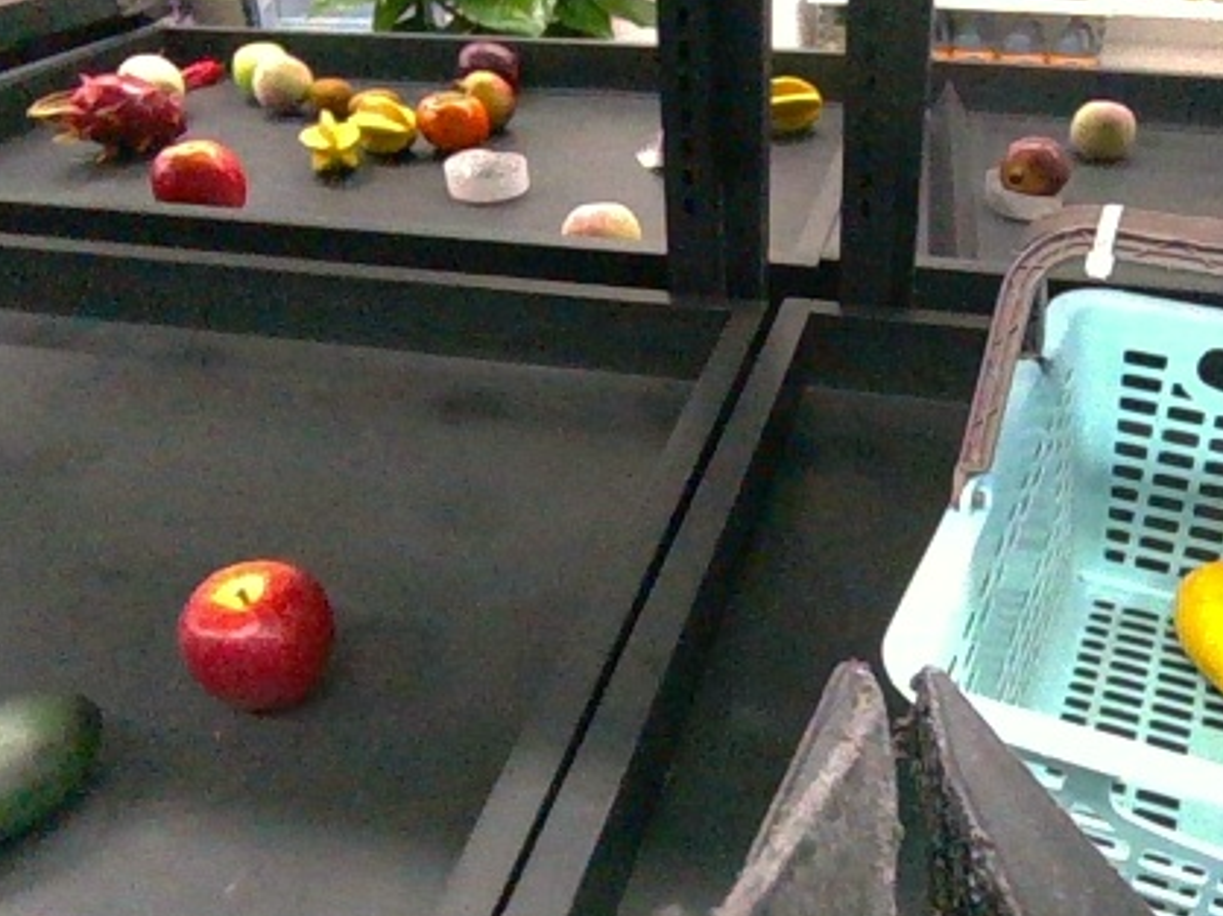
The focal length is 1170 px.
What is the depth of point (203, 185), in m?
1.246
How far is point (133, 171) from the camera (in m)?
1.416
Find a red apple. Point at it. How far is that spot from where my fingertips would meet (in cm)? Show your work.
Where the fingertips would meet: pixel (873, 702), depth: about 10.2 cm
Red apple: pixel (256, 633), depth: about 62.4 cm
Ahead = object depth - fingertip depth = 62.4 - 10.2 = 52.2 cm
Right of the fingertips: about -28.5 cm
Down from the fingertips: about 7.4 cm
Distance = sqrt(ahead^2 + right^2 + down^2) = sqrt(52.2^2 + (-28.5)^2 + 7.4^2) = 59.9 cm
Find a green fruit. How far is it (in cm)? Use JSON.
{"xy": [4, 779], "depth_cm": 56.2}
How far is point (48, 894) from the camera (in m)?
0.547
